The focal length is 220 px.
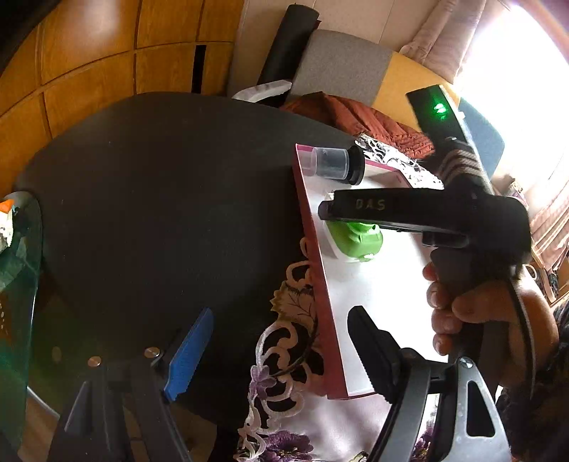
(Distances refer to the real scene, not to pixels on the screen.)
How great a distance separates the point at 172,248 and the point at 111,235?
76 millimetres

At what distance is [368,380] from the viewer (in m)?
0.139

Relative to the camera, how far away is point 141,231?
0.185 metres

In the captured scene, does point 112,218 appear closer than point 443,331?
No

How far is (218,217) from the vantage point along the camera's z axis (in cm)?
21.3

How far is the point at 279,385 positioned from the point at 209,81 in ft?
4.296

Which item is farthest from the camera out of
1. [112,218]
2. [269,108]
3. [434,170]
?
[434,170]

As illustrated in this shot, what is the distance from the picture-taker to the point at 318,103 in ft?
2.210

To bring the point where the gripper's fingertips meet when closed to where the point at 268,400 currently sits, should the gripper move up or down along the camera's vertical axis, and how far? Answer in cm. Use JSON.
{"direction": "down", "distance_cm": 7.0}

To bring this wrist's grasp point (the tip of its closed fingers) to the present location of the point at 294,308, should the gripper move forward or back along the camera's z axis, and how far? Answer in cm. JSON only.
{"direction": "forward", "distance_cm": 3.9}

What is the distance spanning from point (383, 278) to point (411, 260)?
0.060m

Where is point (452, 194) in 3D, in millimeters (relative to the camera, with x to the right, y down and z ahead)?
(82, -25, 77)

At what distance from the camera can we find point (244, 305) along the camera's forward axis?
0.164 m

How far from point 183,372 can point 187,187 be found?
0.211 metres

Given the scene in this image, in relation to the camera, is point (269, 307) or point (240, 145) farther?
point (240, 145)

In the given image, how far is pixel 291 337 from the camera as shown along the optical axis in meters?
0.155

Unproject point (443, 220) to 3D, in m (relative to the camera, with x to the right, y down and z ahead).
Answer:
(0.077, -0.013, 0.081)

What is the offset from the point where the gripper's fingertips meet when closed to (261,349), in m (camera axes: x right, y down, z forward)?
(-0.013, 0.035, 0.009)

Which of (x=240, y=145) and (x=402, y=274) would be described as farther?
(x=240, y=145)

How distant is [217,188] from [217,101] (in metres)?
0.361

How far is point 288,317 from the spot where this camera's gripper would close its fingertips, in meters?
0.039

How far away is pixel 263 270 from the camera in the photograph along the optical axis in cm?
18.7

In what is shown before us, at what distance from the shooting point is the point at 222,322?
6.02 inches

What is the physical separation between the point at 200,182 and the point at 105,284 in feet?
0.512

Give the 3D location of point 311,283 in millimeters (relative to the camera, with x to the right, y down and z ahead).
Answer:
(28, 30, 187)

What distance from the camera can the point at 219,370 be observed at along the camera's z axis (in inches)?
5.16

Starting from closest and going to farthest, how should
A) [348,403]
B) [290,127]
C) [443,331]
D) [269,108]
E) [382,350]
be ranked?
[382,350] → [443,331] → [348,403] → [290,127] → [269,108]
